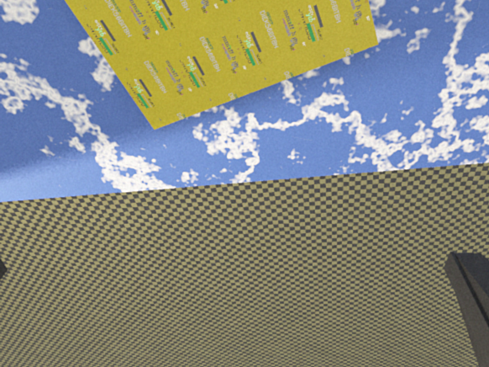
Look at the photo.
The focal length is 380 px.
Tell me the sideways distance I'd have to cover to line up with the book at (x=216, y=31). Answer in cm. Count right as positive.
-3.3
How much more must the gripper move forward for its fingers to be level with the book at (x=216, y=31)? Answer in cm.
25.6
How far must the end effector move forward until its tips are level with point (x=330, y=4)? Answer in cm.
25.6
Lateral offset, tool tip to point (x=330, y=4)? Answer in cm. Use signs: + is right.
+5.8
